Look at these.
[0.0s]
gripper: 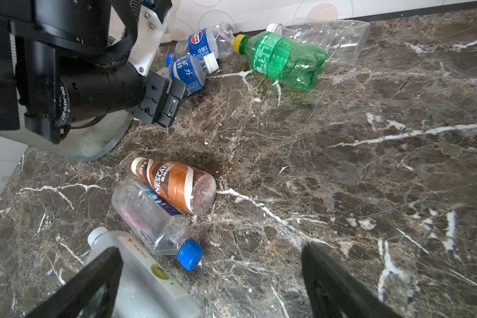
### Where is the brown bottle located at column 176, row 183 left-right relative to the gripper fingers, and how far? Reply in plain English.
Estimate: 4.6 cm to the left.

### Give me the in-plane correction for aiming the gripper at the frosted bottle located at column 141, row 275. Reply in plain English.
Correction is 8.9 cm to the left and 15.9 cm down.

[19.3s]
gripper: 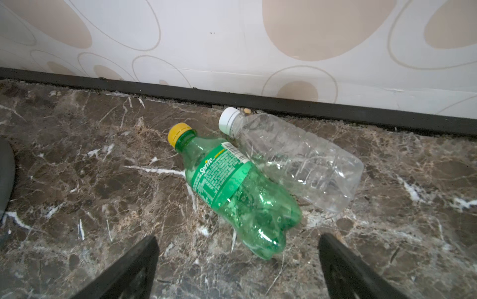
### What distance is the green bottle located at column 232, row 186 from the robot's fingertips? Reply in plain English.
Approximately 5.9 cm.

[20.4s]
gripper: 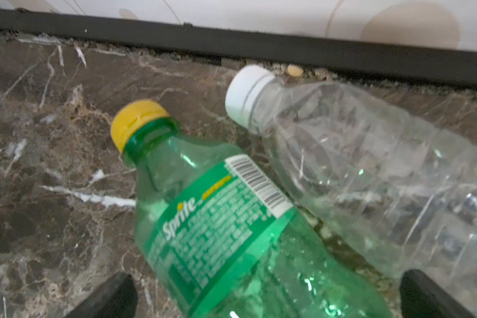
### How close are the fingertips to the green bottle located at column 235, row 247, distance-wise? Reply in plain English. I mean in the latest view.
1.6 cm, roughly.

